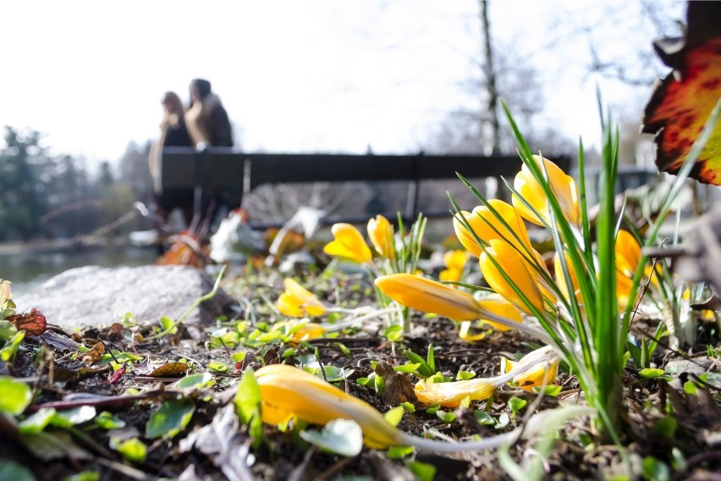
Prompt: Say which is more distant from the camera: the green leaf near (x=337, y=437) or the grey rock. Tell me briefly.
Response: Farther: the grey rock

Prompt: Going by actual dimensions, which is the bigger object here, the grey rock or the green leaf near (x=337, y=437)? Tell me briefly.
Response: The grey rock is the bigger object.

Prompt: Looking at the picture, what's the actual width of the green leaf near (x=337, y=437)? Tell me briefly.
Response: 0.012 m or so.

